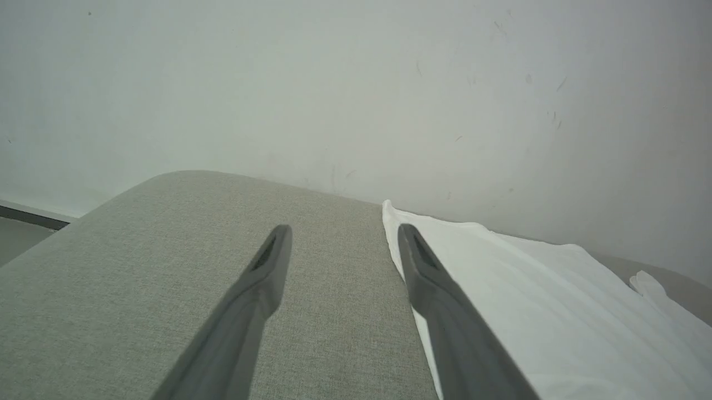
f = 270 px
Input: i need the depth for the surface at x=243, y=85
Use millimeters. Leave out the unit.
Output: 507
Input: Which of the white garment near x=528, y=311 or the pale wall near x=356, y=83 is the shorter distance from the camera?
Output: white garment
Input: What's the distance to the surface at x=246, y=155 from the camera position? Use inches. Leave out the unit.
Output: 22.4
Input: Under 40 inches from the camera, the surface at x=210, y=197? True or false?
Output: true
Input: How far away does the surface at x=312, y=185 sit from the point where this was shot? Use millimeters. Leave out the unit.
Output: 592
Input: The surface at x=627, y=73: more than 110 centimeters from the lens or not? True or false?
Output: false
